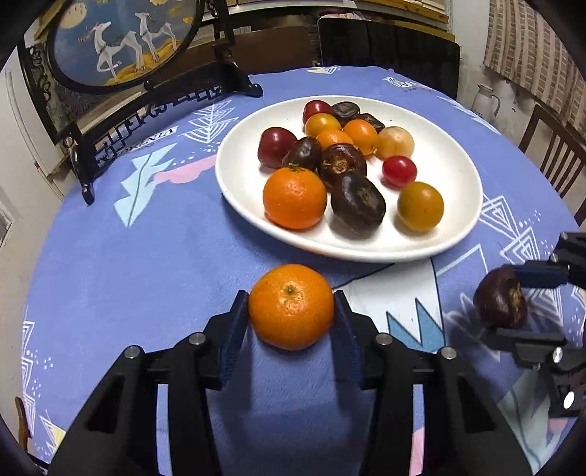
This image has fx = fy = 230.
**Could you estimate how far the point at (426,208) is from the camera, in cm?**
13.1 centimeters

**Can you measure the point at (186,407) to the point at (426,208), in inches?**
6.4 inches

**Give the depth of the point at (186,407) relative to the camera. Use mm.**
45 millimeters

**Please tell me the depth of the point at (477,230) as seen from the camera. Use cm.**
15.5 centimeters

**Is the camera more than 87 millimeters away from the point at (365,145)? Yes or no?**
Yes

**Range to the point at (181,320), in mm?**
138 millimeters

